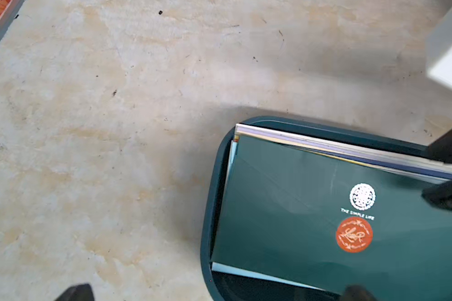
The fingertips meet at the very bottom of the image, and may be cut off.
Along where the gripper points, the separation between its tips and the dark green envelope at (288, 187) is 0.130m.
To line the gripper up with the dark green envelope, it needs to move 0.052m right.
